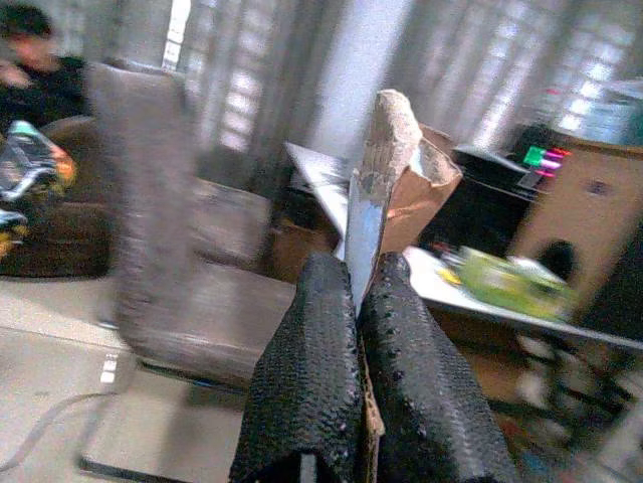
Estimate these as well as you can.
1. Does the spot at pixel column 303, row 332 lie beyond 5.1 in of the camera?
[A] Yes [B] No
B
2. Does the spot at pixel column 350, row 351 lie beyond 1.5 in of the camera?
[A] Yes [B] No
A
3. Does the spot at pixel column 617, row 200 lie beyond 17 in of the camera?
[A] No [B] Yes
B
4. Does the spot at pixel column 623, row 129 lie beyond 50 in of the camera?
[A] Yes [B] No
B
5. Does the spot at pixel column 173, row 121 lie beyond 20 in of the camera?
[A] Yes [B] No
A
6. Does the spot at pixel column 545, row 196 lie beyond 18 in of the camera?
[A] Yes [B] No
A
